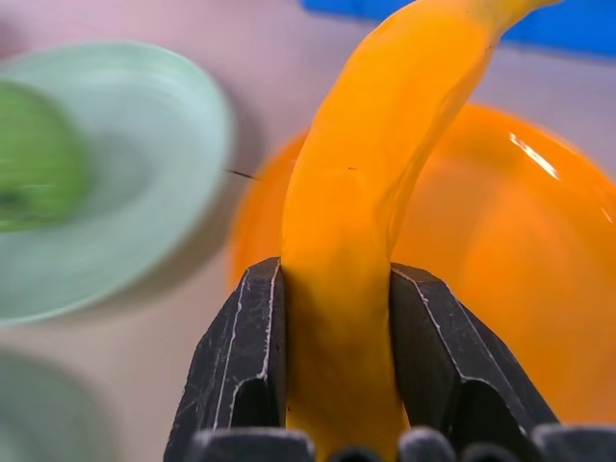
[request] Out of the long yellow plastic toy banana near 372,193 and the point at 542,170, which is closer in?
[reply] long yellow plastic toy banana near 372,193
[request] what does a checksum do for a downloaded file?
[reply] It lets you check that the file wasn't corrupted or changed.
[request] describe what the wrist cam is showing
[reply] A black two-finger gripper holds a yellow-orange toy banana above an orange plate, with pale green dishes and a green object off to the left.
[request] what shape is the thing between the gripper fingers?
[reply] It's long and gently curved.
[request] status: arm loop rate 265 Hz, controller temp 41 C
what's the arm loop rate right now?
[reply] 265 Hz
[request] Would you say the point at 447,406 or the point at 483,264 is farther from the camera?
[reply] point at 483,264
[request] What distance separates the point at 264,111 from the camera, in centimeters?
[reply] 24.6
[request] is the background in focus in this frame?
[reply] No, the background is quite blurry.
[request] Between the long yellow plastic toy banana near 372,193 and the point at 542,170, what's the distance, in centimeters?
[reply] 16.4
